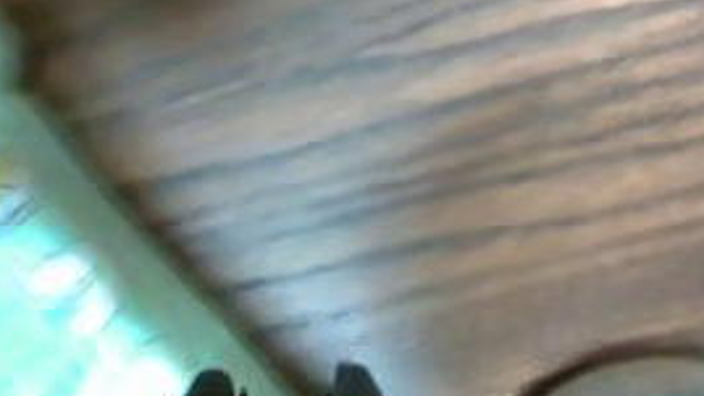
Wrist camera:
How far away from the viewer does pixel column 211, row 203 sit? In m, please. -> 0.143 m.
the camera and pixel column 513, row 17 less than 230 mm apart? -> Yep.
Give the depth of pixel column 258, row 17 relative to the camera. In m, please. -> 0.132 m.
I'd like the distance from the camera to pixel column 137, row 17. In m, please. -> 0.128 m.
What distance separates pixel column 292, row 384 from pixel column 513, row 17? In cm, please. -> 7.7 cm.
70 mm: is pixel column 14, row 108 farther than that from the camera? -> Yep.
